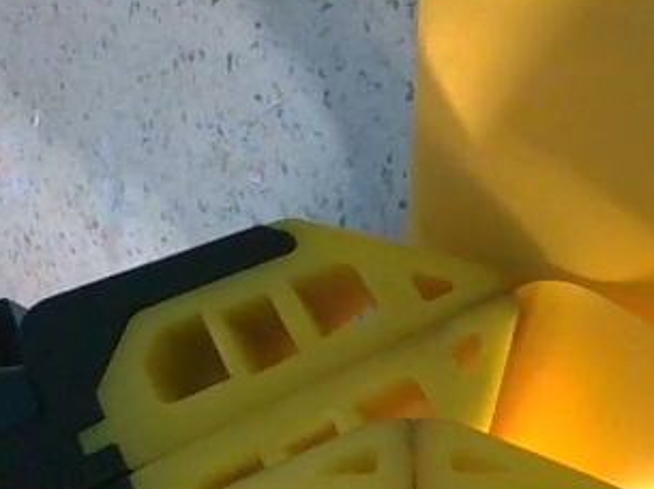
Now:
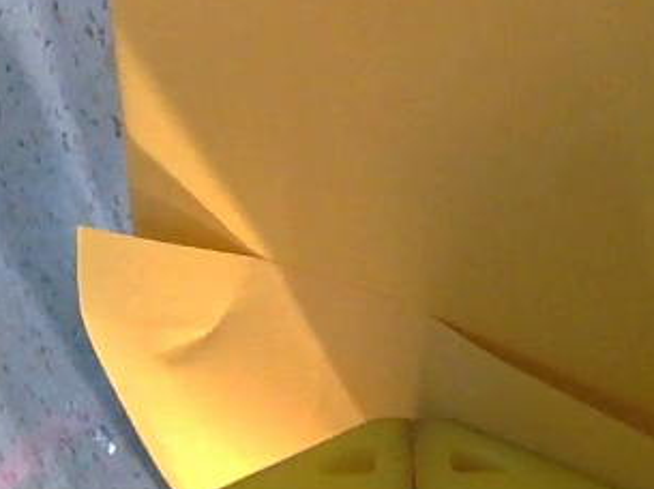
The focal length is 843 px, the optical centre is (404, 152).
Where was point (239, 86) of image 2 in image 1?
[608, 70]
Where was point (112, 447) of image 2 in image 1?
hidden
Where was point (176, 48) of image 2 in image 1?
[532, 29]
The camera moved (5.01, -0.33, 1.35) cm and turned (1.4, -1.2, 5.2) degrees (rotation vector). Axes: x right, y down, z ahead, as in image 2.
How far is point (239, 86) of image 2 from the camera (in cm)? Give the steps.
Same point in image 1: (608, 70)
Lens distortion: small
Corrected for the turn = (608, 70) rotated by (-1.4, 1.2, -5.2) degrees = (619, 71)
Shift in x = 619 - 239 = 380 px
Pixels from centre = 619 - 404 = 215 px
Depth = (focal length * move right - pixels from centre * move ahead) / shift = (843 * 5.01 - 215 * 1.35) / 380 = (4223.43 - 290.25) / 380 = 3933.18 / 380 = 10.4 cm
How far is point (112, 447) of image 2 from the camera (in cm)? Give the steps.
Same point in image 1: hidden, so can't triangulate
Estimated depth: about 17.3 cm
